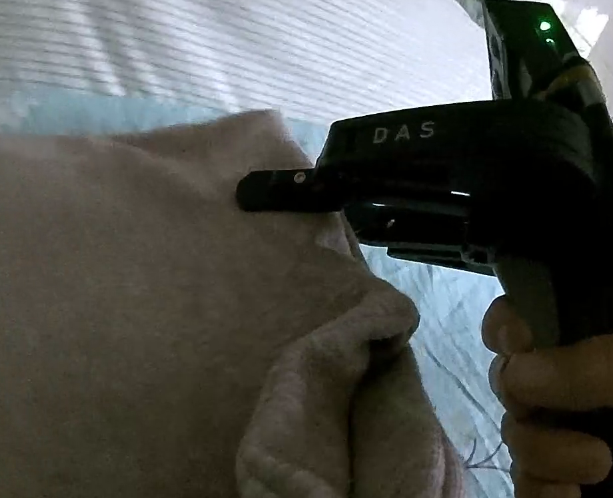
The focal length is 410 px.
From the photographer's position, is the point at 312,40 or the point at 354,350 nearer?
the point at 354,350

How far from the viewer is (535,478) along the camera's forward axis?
0.098m

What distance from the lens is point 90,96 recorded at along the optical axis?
332 mm

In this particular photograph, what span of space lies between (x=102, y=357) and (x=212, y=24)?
359mm

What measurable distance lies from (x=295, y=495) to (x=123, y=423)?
0.074 meters

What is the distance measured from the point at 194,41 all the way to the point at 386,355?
38.3cm

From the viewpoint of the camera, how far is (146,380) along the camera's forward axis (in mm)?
129

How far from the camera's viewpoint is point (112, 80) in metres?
0.357

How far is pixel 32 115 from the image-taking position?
0.936 feet

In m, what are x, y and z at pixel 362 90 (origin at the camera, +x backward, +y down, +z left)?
(-0.478, -0.197, -0.063)

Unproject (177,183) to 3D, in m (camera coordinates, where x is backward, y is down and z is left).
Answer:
(-0.180, -0.031, 0.058)

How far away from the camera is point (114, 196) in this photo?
0.175 metres

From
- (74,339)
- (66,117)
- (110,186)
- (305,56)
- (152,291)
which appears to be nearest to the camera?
(74,339)

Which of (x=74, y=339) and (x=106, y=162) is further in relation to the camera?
(x=106, y=162)

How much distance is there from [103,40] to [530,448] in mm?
441

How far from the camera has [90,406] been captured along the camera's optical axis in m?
0.115

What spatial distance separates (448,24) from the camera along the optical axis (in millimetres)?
483

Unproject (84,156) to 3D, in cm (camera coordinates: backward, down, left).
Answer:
(-18.7, -5.2, 11.4)

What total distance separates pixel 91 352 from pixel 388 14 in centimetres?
48.2

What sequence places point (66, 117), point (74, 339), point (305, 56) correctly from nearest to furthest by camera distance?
point (74, 339)
point (66, 117)
point (305, 56)

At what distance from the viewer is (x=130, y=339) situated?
13.6 cm

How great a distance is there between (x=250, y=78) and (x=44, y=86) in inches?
8.39

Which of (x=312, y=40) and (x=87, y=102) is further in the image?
(x=312, y=40)
